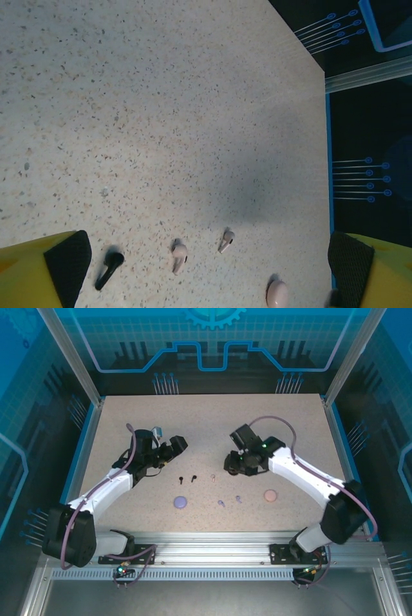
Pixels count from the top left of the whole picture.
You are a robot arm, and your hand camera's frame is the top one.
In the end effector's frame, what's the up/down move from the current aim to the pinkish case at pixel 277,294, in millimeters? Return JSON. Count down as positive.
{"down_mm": 317}
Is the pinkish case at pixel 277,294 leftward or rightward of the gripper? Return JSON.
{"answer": "right"}
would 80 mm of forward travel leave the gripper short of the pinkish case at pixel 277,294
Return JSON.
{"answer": true}
